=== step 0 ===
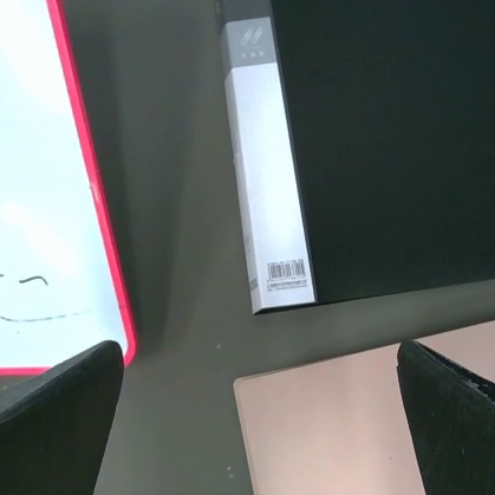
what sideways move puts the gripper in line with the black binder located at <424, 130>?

4.6 in right

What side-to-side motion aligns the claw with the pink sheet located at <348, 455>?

2.1 in right

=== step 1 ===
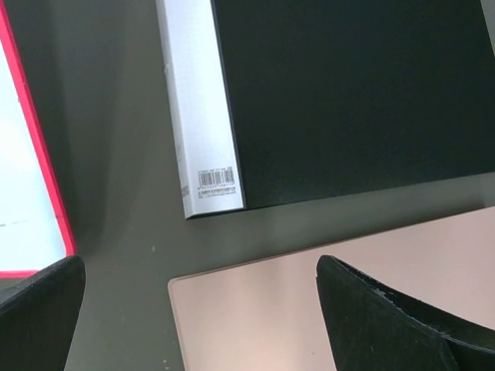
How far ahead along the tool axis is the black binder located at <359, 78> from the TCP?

7.1 in

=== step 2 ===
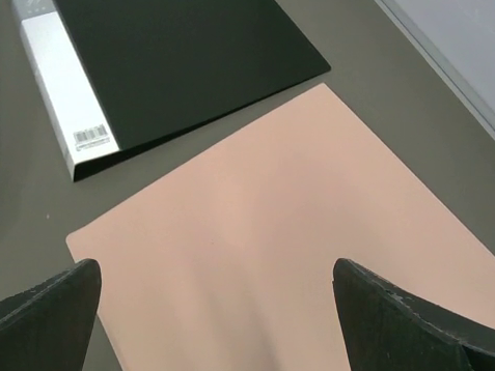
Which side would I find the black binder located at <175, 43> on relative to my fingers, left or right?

left

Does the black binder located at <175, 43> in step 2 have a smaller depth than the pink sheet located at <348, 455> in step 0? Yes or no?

no

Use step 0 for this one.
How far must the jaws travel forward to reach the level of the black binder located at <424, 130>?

8.8 in

